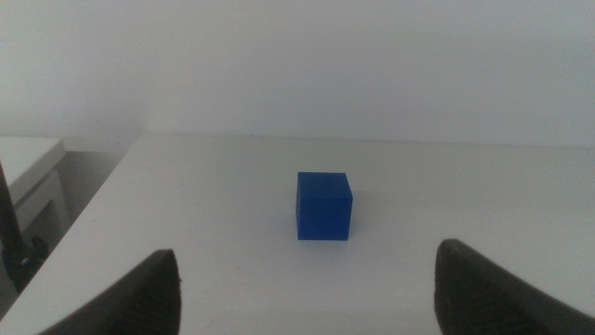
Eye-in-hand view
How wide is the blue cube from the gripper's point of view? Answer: roughly 2.0 inches
